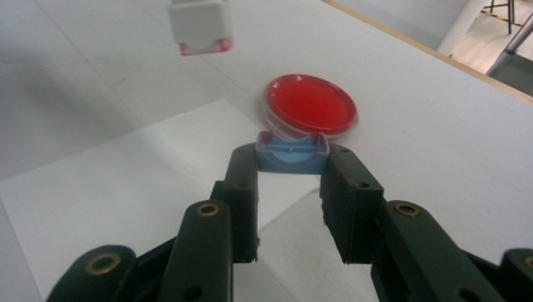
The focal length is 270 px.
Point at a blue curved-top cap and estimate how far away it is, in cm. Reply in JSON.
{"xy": [298, 156], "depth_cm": 8.5}
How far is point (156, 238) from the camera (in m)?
0.137
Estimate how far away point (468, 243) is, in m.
0.171
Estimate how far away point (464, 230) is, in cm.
17.8
